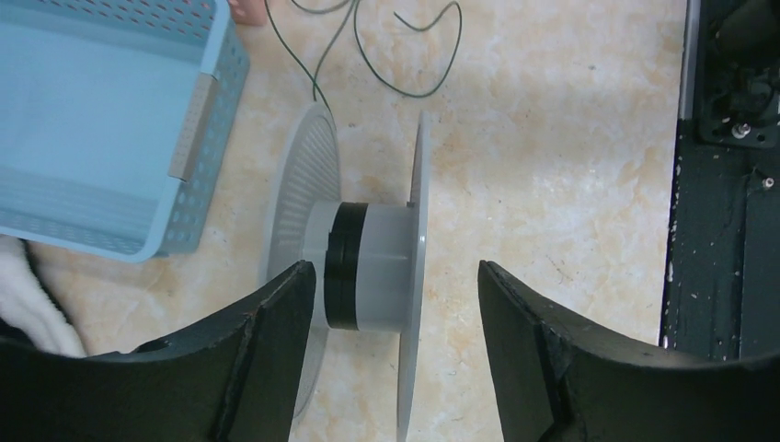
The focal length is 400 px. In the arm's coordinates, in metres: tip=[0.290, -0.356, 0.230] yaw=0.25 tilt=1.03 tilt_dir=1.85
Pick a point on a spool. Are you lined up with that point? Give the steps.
Spool: at (361, 239)
Going straight down, the gripper lands at: (401, 275)
Offset right in the image ≈ -0.020 m
Offset up in the image ≈ 0.019 m
Image right, in the arm's axes = (cos(yaw), sin(yaw)) = (cos(0.25), sin(0.25)) = (0.969, 0.247)
Image up, in the arm's axes = (-sin(yaw), cos(yaw)) = (-0.247, 0.969)
Move = offset right * image right + offset up * image up = -0.020 * (0.969, 0.247) + 0.019 * (-0.247, 0.969) = (-0.024, 0.013) m
New position = tip + move = (0.290, -0.356) + (-0.024, 0.013) = (0.266, -0.343) m
Length of the move = sqrt((-0.024)^2 + 0.013^2) = 0.027 m
Lined up (within 0.02 m)? 0.027 >= 0.02, so no
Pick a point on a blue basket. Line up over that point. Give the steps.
Blue basket: at (122, 69)
Going straight down, the gripper lands at: (401, 275)
Offset right in the image ≈ -0.270 m
Offset up in the image ≈ 0.198 m
Image right, in the arm's axes = (cos(yaw), sin(yaw)) = (cos(0.25), sin(0.25)) = (0.969, 0.247)
Image up, in the arm's axes = (-sin(yaw), cos(yaw)) = (-0.247, 0.969)
Move = offset right * image right + offset up * image up = -0.270 * (0.969, 0.247) + 0.198 * (-0.247, 0.969) = (-0.311, 0.125) m
New position = tip + move = (0.290, -0.356) + (-0.311, 0.125) = (-0.021, -0.231) m
Length of the move = sqrt((-0.311)^2 + 0.125^2) = 0.335 m
Lined up before moving (within 0.02 m)? 0.335 >= 0.02, so no
